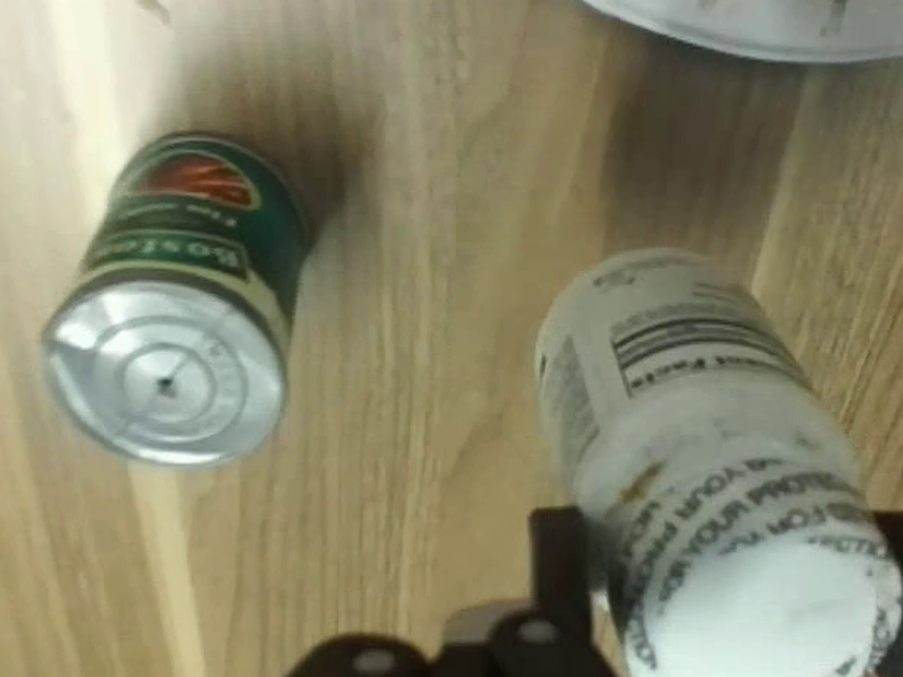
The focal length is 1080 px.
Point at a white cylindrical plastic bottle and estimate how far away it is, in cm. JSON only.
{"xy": [707, 444], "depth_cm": 15.4}
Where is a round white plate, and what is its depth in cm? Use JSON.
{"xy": [695, 3], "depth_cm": 21.3}
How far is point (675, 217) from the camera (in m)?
0.27
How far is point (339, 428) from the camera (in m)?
0.30
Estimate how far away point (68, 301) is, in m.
0.20
